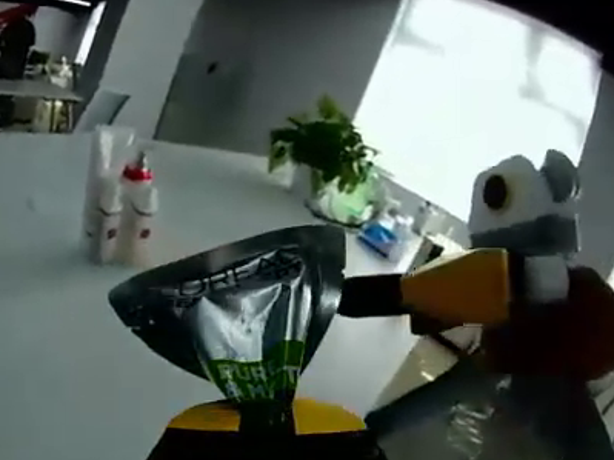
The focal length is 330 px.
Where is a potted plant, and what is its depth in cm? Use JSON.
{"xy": [322, 143], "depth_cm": 108.6}
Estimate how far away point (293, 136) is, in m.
1.12
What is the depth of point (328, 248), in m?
0.13
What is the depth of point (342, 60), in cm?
239.6
